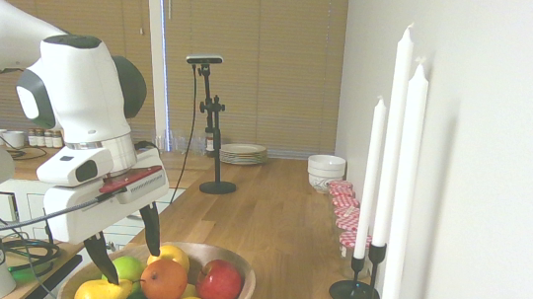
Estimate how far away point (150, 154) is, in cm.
61.7
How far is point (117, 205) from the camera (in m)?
0.571
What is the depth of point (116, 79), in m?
0.523
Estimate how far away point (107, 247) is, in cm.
57.1
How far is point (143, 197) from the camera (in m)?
0.613
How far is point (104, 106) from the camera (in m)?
0.505
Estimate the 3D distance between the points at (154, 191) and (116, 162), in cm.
10.7
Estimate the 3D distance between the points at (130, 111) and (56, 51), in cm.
16.7
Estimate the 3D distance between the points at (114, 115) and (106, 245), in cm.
18.8
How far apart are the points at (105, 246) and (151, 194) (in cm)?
10.8
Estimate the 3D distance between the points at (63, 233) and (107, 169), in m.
0.099
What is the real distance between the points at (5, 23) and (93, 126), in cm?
30.7
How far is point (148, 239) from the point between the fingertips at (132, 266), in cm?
5.1
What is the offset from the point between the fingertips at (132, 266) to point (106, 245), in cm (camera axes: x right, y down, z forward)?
-1.5, -4.2, -6.4
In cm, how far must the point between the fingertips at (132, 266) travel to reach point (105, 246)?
7.9
